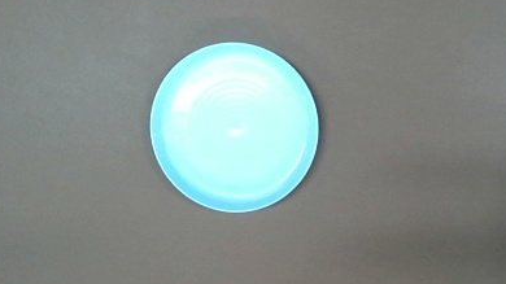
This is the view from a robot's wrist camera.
Operator: Can the hand, opened 240 millimetres, get around the light blue plate seen at [234, 121]?
Robot: yep
